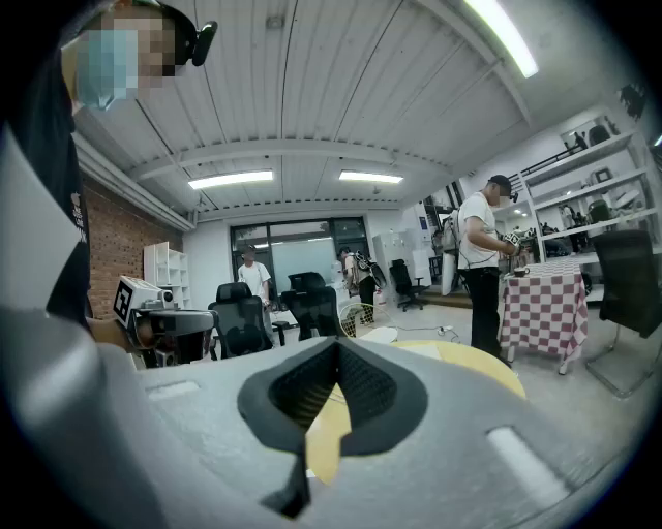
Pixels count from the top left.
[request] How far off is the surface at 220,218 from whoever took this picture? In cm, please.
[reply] 326.6cm
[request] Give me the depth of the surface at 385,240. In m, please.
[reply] 3.919m
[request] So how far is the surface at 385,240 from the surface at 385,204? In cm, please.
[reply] 151.8cm
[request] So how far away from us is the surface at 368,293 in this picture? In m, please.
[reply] 2.788m
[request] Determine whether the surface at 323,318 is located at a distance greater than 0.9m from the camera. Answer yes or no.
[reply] Yes
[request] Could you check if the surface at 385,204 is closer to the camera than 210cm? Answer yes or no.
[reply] No
